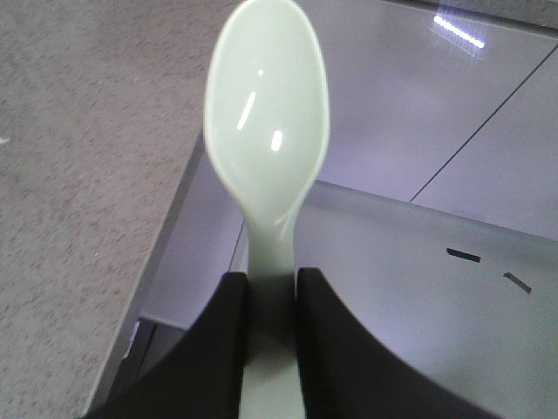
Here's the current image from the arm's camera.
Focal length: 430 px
Question: Which is the more distant of the mint-green spoon @ (267, 122) and the spot at pixel (491, 116)?
[A] the mint-green spoon @ (267, 122) [B] the spot at pixel (491, 116)
Answer: B

Question: How far away from the viewer does the spot at pixel (373, 93) sit?
[A] 42.1 cm [B] 76.5 cm
Answer: B

Question: Please give distance of the spot at pixel (76, 282) from the mint-green spoon @ (267, 122).
[A] 23.7 cm [B] 11.4 cm [C] 34.1 cm [D] 16.5 cm
Answer: C

Question: how much further is the spot at pixel (76, 282) than the spot at pixel (269, 365) from the cam
[A] 26.7 cm [B] 49.4 cm
Answer: A

Question: What is the distance between the spot at pixel (269, 365) and the spot at pixel (343, 56), measured point to point?
[A] 7.6 cm [B] 31.9 cm [C] 15.5 cm [D] 65.4 cm
Answer: D

Question: Please report the distance between the lens and the spot at pixel (426, 285).
[A] 123.2 cm [B] 619.4 cm [C] 361.5 cm [D] 211.0 cm
Answer: A

